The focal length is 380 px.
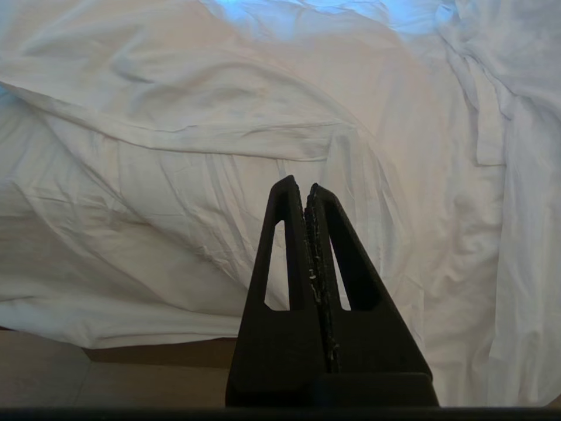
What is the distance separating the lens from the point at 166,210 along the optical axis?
40.7 cm

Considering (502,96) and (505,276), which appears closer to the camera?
(505,276)

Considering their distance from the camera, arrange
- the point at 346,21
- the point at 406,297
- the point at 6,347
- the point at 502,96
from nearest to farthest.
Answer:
the point at 406,297, the point at 502,96, the point at 346,21, the point at 6,347

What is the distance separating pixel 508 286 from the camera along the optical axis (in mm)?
369

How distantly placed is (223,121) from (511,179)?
0.30m

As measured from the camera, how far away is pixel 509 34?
533 mm

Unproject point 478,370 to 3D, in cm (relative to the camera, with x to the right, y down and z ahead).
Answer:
(20.4, 16.5, 38.7)

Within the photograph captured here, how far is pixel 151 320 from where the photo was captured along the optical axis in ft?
1.73

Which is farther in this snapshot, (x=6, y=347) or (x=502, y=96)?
(x=6, y=347)

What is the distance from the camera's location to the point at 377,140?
0.43 metres

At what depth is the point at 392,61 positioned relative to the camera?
52.5cm

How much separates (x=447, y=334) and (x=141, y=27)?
1.625 feet

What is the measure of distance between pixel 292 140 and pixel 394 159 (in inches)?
4.51

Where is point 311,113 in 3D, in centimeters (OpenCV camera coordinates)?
(3.3, -10.1, 39.7)

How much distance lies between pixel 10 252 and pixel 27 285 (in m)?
0.07

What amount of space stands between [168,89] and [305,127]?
16.6 cm

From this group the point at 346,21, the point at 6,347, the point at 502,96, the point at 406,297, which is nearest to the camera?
the point at 406,297

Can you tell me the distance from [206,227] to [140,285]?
0.15 m

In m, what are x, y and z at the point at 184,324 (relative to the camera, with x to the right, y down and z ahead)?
(-0.132, 0.156, 0.516)

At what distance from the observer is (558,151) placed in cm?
37.8

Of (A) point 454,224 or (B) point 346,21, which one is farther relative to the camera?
(B) point 346,21

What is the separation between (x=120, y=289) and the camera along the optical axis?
1.630ft

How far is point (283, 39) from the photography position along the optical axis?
577 mm
